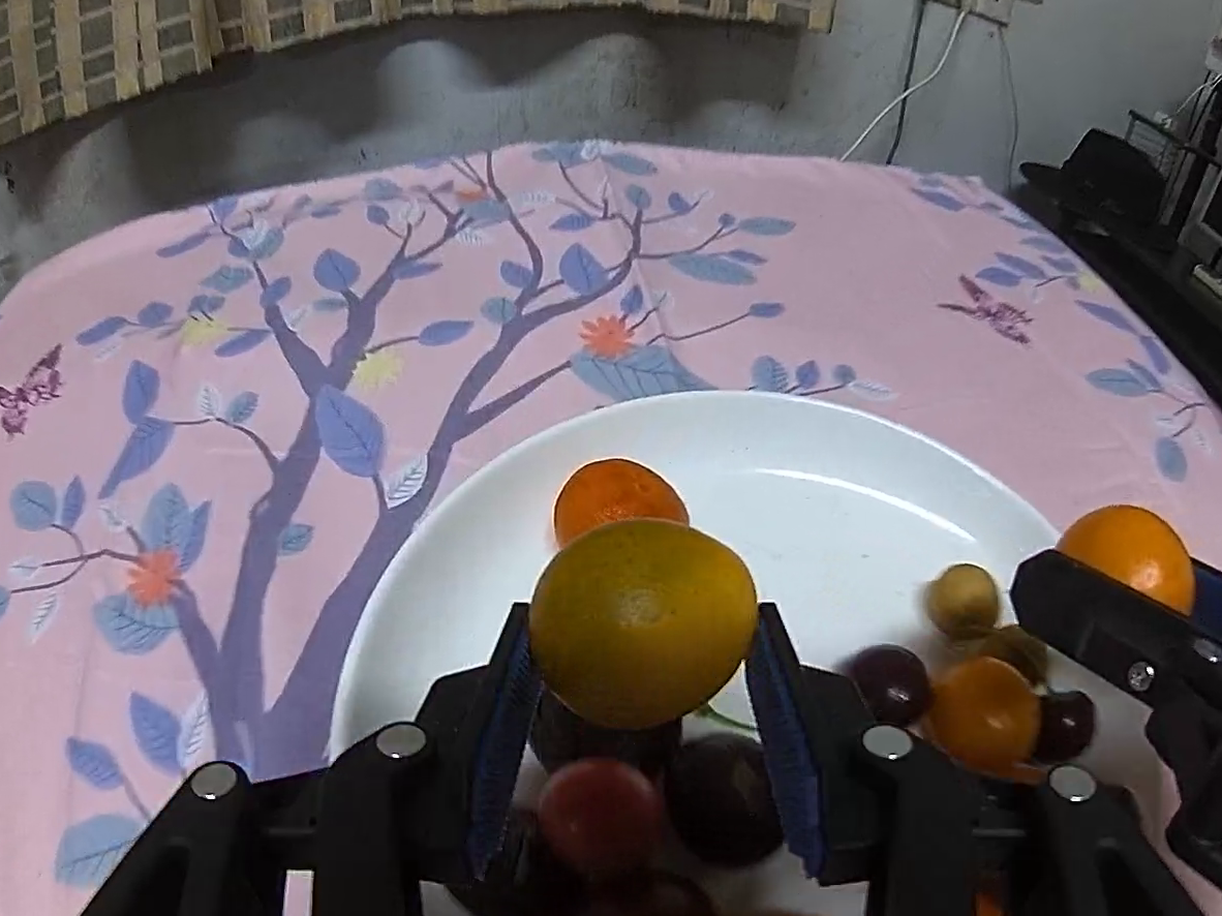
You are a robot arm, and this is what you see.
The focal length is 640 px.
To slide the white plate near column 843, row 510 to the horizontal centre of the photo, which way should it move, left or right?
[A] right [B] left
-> B
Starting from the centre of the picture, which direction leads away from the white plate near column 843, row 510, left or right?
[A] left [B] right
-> A
